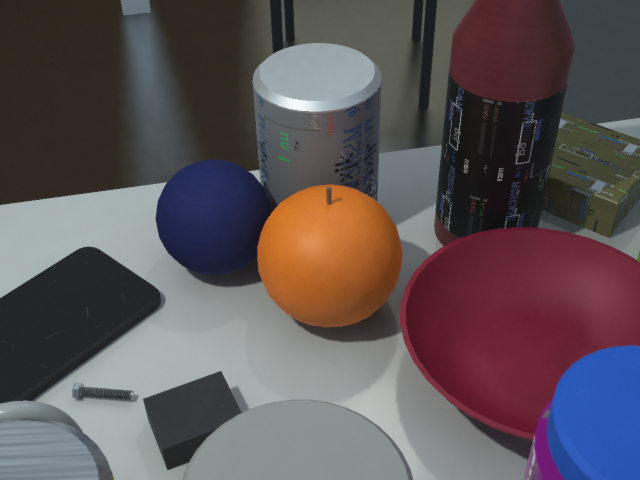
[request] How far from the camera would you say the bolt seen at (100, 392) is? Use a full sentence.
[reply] The image puts the bolt seen at (100, 392) at a depth of 433 millimetres.
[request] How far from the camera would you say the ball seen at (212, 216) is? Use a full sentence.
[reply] The image puts the ball seen at (212, 216) at a depth of 460 millimetres.
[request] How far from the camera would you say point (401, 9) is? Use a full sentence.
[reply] The image puts point (401, 9) at a depth of 2653 millimetres.
